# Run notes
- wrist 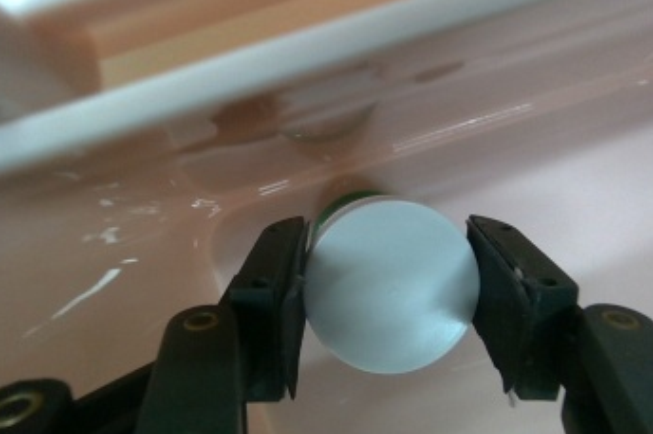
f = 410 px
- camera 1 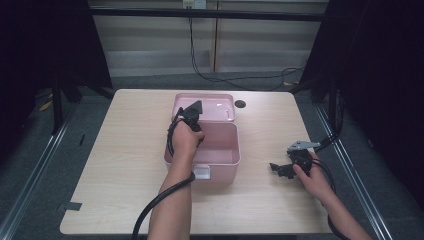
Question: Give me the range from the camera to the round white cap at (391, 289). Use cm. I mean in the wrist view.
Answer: 9.2

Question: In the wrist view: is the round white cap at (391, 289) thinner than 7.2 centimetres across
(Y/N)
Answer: Y

